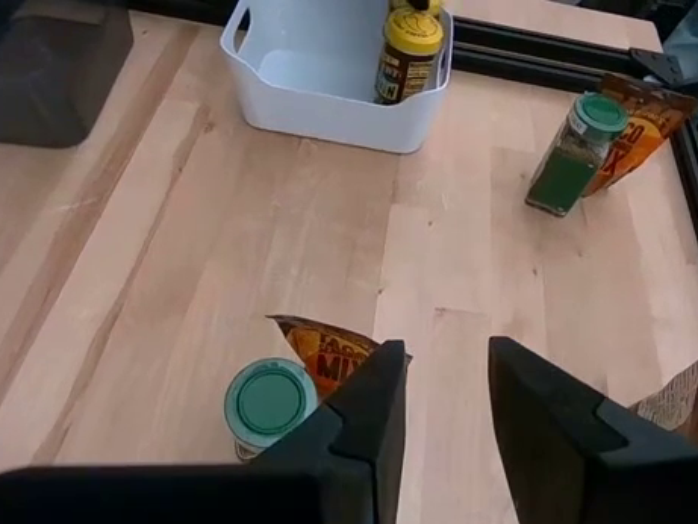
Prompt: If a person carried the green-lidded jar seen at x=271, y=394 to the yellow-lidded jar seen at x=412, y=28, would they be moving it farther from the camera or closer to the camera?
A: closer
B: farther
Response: B

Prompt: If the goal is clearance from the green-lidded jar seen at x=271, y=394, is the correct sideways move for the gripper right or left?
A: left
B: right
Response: B

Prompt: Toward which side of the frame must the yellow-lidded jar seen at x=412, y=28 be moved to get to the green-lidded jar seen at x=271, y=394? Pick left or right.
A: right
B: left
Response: B

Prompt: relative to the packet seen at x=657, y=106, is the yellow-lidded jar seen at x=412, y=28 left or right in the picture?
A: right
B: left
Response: B

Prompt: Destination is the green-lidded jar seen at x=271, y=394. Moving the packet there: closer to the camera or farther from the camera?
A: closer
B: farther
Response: A

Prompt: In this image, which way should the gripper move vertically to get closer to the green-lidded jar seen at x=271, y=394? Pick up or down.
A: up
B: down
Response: B

